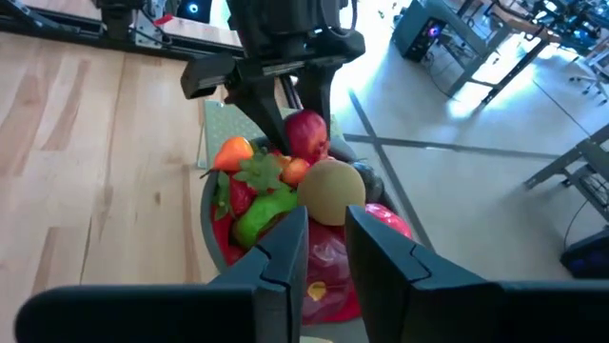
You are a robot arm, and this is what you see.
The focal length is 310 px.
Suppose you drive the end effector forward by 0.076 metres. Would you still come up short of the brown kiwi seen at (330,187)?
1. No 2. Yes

2.

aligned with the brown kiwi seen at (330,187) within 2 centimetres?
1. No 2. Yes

1.

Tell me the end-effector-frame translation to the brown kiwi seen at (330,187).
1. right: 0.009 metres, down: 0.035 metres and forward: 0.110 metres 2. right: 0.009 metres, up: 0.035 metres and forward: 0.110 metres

1.

